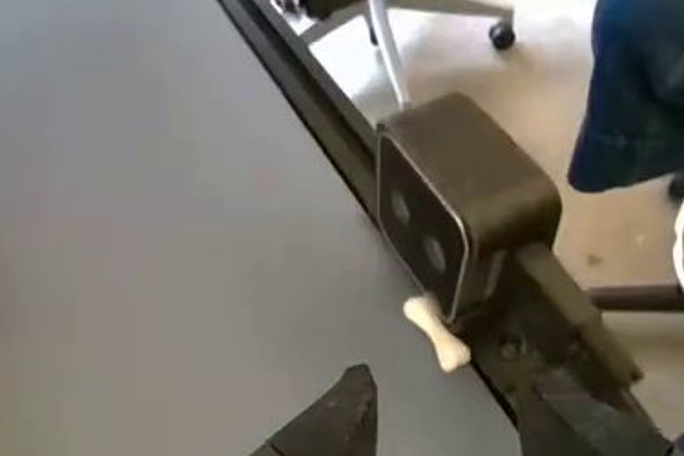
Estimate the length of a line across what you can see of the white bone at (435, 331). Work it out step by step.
True size ≈ 2.5 cm
Endpoints: (413, 297), (460, 367)
Size in pixels = sqrt((460 - 413)^2 + (367 - 297)^2) = 84 px
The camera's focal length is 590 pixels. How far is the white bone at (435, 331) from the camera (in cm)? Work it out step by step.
Distance = focal length * true size / size in pixels = 590 * 2.5 / 84 = 17.6 cm
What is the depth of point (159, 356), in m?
0.182
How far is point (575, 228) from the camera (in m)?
1.125
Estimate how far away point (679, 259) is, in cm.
90.8
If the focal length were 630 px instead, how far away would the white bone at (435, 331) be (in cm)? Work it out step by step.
Distance = focal length * true size / size in pixels = 630 * 2.5 / 84 = 18.8 cm
